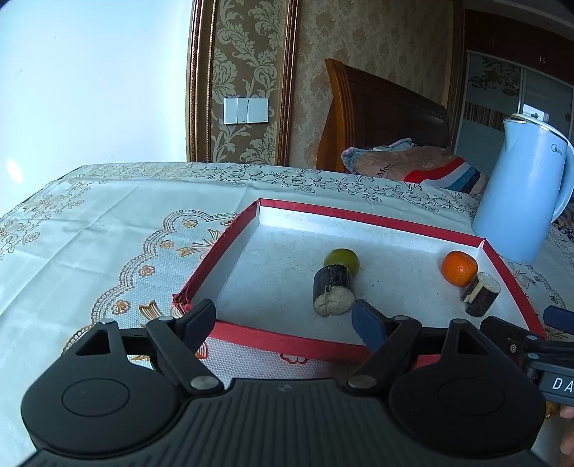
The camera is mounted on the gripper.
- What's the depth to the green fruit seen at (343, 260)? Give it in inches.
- 9.4 inches.
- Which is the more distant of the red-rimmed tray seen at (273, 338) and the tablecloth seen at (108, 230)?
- The tablecloth.
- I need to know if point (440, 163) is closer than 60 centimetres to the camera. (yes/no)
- No.
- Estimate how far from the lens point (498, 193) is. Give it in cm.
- 32.5 centimetres.
